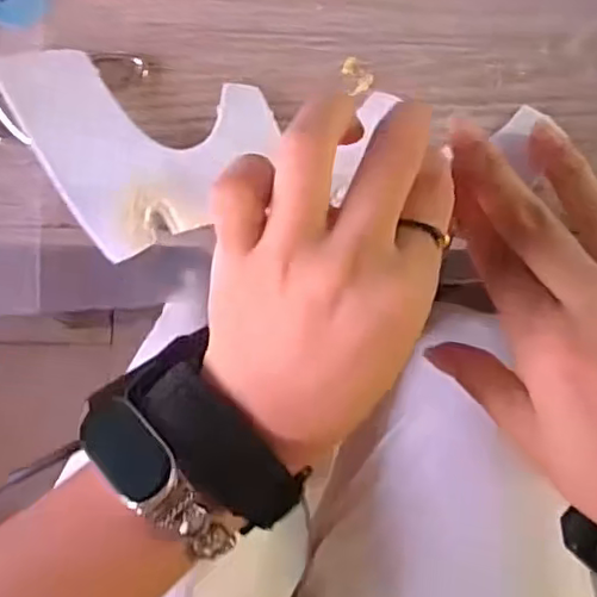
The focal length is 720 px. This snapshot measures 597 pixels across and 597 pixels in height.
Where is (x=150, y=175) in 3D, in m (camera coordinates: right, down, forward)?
(-0.055, -0.046, 0.264)

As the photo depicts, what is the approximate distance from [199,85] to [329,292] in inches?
4.67

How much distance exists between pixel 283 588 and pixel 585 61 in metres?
0.350

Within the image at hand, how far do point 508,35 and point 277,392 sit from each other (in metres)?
0.170

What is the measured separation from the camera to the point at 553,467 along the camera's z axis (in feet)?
0.780

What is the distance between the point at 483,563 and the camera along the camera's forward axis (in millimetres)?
414

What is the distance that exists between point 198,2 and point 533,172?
0.487ft

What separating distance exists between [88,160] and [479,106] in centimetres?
15.3

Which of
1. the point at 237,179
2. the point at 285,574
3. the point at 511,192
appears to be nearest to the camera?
the point at 237,179

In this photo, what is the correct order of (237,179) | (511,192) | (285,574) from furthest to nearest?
(285,574), (511,192), (237,179)

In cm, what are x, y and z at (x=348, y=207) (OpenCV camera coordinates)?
(1.5, -2.8, 21.9)

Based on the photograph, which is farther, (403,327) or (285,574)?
(285,574)

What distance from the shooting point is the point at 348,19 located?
0.290 meters

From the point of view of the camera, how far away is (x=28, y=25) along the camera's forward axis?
28.0 cm

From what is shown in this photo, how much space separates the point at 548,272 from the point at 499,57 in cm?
9.5

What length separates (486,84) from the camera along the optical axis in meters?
0.287

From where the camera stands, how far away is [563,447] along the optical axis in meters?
0.234

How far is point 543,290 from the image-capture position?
0.808ft

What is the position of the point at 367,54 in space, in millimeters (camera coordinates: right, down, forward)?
(27, -98, 290)

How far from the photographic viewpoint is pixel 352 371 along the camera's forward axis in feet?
0.738

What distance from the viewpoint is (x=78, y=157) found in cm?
26.0

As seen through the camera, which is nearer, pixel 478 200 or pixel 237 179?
pixel 237 179

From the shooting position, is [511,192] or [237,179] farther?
[511,192]
